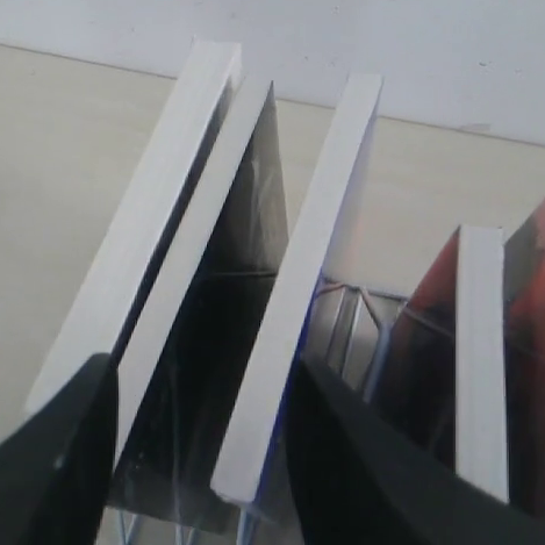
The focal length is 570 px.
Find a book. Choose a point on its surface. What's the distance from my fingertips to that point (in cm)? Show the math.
Where the fingertips would meet: at (205, 393), depth ≈ 12.0 cm
Book: at (113, 292), depth ≈ 16.6 cm
Ahead = object depth − fingertip depth = 16.6 − 12.0 = 4.6 cm
Right of the fingertips ≈ -2.7 cm
Down from the fingertips ≈ -1.7 cm
Straight-line distance = √(ahead² + right² + down²) = √(4.6² + (-2.7)² + (-1.7)²) = 5.6 cm
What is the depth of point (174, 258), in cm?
16.9
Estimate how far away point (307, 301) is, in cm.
16.0
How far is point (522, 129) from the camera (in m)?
0.41
